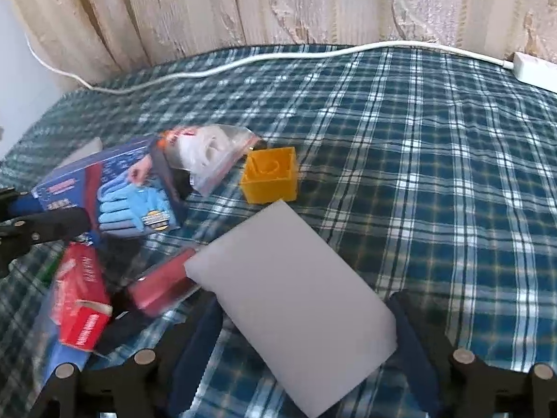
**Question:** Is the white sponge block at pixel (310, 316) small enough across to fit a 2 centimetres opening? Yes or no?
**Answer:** no

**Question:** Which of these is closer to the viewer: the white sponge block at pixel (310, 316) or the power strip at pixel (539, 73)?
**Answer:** the white sponge block

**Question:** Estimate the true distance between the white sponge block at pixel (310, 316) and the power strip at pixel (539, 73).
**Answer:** about 38.3 centimetres

